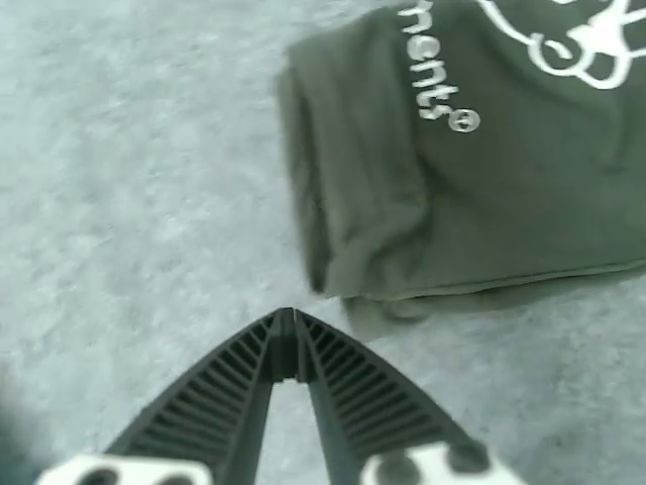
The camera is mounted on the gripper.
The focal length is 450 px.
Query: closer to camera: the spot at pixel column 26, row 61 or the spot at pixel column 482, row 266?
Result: the spot at pixel column 482, row 266
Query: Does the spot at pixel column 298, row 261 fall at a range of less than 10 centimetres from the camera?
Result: no
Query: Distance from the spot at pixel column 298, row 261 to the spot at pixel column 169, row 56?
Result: 14.2 centimetres
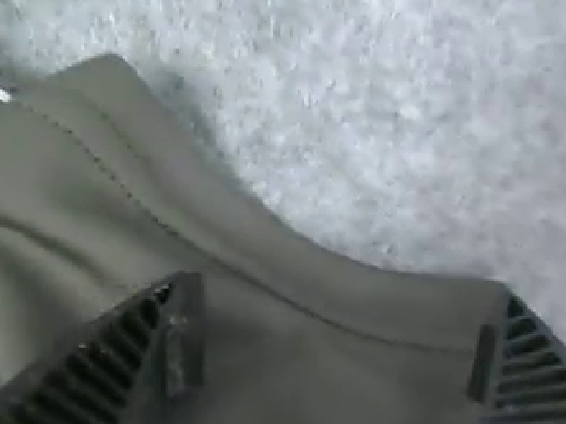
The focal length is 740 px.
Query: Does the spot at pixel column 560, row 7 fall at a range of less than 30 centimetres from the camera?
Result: yes
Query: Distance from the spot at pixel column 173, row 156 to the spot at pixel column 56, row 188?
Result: 2.2 centimetres
